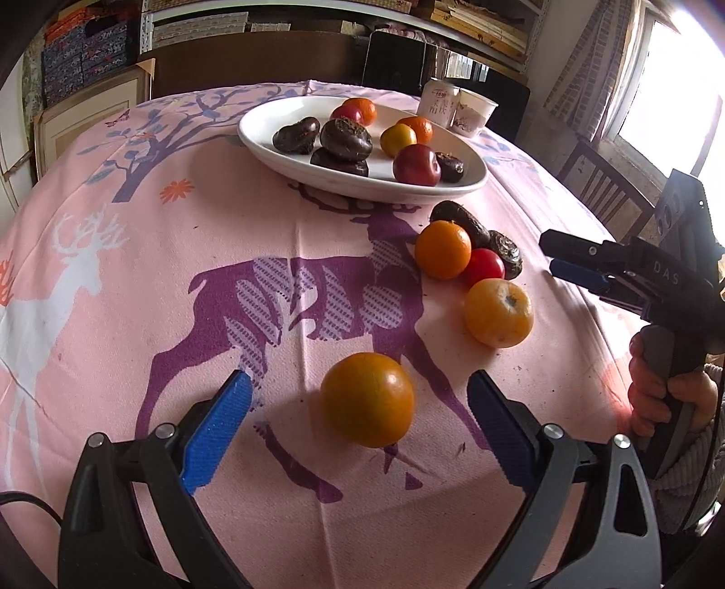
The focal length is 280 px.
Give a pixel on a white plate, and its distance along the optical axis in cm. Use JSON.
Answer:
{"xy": [265, 125], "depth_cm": 24.6}

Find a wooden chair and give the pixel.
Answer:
[603,190]

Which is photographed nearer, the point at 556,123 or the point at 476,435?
the point at 476,435

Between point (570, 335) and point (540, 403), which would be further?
point (570, 335)

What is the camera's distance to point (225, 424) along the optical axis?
0.274 feet

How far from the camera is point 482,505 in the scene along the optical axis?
9.5 centimetres

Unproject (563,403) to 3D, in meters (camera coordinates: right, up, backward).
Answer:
(0.131, -0.068, -0.134)

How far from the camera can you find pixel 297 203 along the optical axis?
197 mm

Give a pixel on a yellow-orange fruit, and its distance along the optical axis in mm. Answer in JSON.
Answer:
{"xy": [499, 313], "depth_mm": 133}

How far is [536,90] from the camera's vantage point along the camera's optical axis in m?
0.98

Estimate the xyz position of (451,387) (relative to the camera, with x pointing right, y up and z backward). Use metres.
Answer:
(0.048, -0.046, -0.134)

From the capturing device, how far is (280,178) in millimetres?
213

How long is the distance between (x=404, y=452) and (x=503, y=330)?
0.08 m

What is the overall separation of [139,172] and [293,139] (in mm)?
165

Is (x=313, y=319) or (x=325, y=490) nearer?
(x=325, y=490)

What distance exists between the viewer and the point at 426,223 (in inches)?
8.52

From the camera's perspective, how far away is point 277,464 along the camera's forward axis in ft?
0.32

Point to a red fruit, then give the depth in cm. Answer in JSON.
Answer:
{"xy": [484, 267], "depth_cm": 16.5}

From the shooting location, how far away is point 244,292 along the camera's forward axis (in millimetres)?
144

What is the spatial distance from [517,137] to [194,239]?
1.78m

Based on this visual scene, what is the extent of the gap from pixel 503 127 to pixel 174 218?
1628 millimetres
